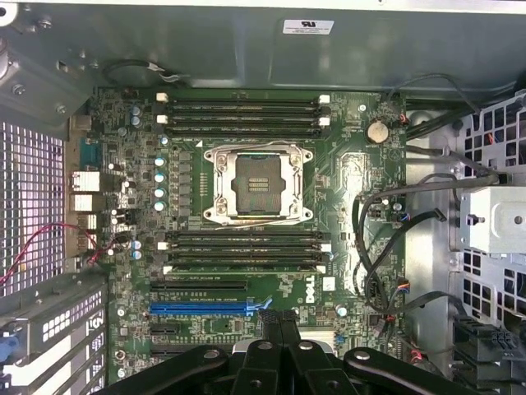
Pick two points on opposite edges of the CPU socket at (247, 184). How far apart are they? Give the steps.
Physical size ≈ 8.3 cm
Opposite edges: (214, 184), (302, 184)
Size in the image = 302 - 214 = 88 px
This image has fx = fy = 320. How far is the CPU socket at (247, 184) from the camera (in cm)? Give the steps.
Depth = focal length · physical size / size in the image = 320 · 8.3 / 88 = 30.2 cm
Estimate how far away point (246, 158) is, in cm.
30.8
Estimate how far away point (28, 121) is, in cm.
22.2
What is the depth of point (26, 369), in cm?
20.1
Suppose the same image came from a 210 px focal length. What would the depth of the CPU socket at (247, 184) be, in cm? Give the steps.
Depth = focal length · physical size / size in the image = 210 · 8.3 / 88 = 19.8 cm
